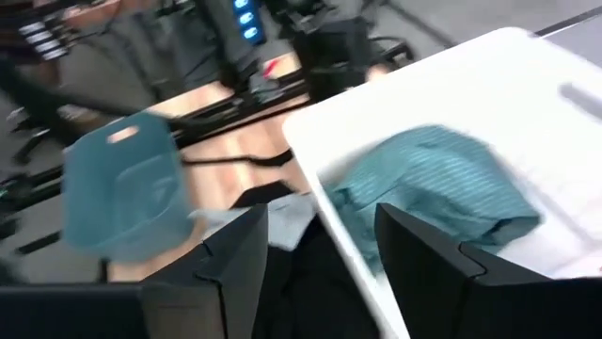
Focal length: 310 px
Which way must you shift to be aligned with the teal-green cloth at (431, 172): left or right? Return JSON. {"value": "right"}
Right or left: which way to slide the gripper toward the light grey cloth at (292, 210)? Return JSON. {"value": "left"}
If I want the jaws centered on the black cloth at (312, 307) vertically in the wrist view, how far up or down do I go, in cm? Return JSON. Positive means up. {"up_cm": -25.4}
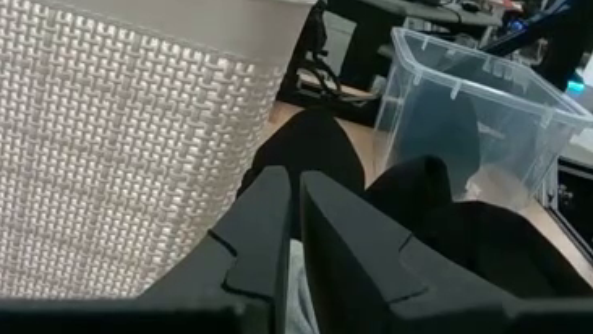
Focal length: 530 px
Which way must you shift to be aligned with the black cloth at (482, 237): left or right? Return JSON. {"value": "right"}
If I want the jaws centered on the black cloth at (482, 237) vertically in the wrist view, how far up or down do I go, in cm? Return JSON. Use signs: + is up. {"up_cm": -20.2}
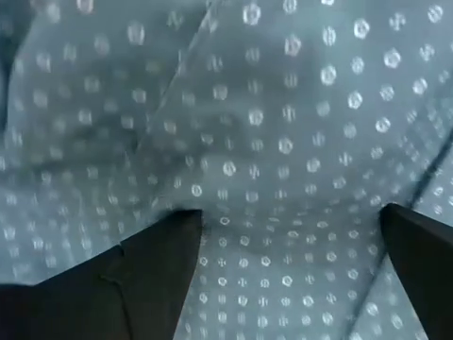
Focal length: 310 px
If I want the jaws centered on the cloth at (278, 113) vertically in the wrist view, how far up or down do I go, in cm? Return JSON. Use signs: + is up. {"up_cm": 3.9}
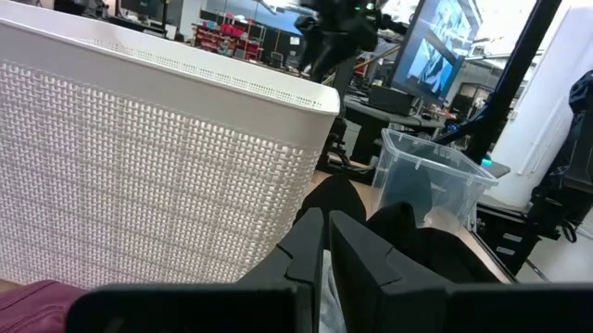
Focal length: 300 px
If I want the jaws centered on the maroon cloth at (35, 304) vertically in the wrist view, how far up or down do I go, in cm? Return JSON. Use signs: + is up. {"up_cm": -11.4}
